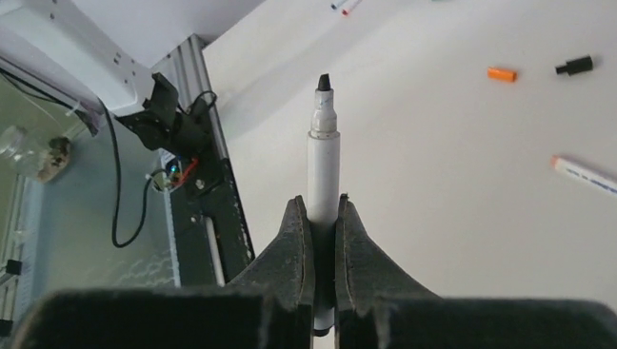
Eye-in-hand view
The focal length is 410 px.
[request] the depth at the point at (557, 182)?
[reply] Around 0.381 meters.
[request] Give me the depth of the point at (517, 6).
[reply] Around 0.484 meters.
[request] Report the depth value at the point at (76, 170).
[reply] Around 0.881 meters.
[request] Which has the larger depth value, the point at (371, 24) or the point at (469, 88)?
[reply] The point at (371, 24).
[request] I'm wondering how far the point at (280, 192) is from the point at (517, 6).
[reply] Around 0.384 meters.
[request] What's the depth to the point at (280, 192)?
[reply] Around 0.564 meters.
